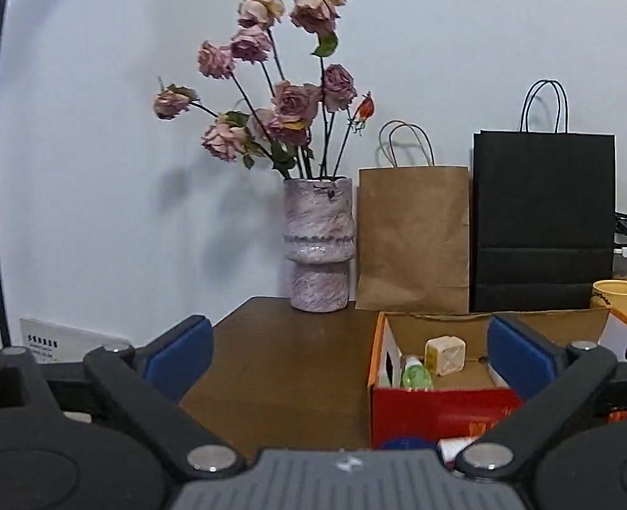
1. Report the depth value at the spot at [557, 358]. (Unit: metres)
About 0.100 metres.
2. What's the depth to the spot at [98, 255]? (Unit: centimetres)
About 109.7 centimetres.
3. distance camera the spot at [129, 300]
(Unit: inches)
About 43.1 inches.
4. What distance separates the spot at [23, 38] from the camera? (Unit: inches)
About 41.8 inches.
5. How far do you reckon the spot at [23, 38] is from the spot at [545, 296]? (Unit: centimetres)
About 145.3 centimetres.
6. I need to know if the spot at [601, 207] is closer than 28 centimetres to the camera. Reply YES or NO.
NO.
